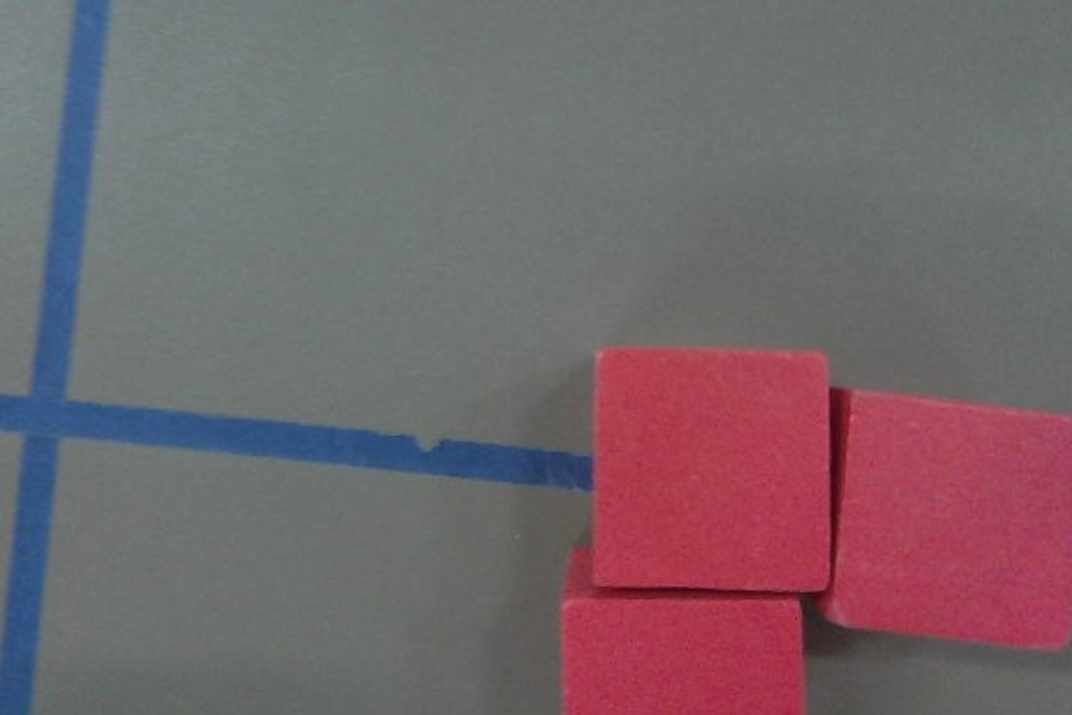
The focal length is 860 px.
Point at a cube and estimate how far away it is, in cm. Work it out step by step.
Pixel: (659, 663)
Edges: (562, 644), (801, 644)
Apparent size = 801 - 562 = 239 px
True size: about 5.0 cm
Distance = focal length * true size / apparent size = 860 * 5.0 / 239 = 18.0 cm
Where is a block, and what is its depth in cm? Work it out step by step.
Pixel: (713, 440)
Edges: (711, 350), (711, 589)
Apparent size = 589 - 350 = 239 px
True size: about 5.1 cm
Distance = focal length * true size / apparent size = 860 * 5.1 / 239 = 18.4 cm
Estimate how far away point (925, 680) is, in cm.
22.8
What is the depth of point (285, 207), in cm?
23.9
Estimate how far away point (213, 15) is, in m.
0.242
